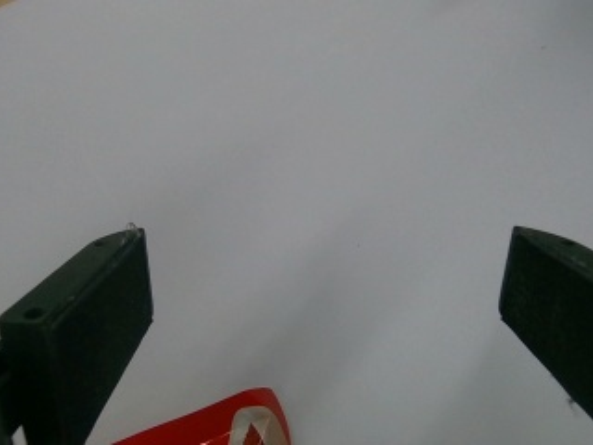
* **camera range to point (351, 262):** 18.3 cm
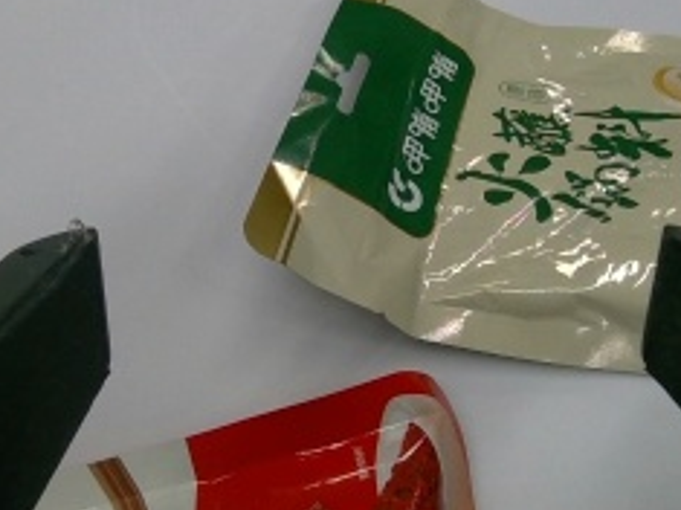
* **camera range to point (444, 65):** 20.1 cm
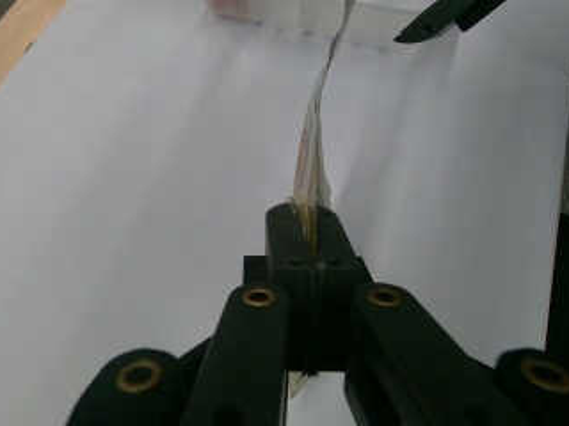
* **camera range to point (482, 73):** 33.8 cm
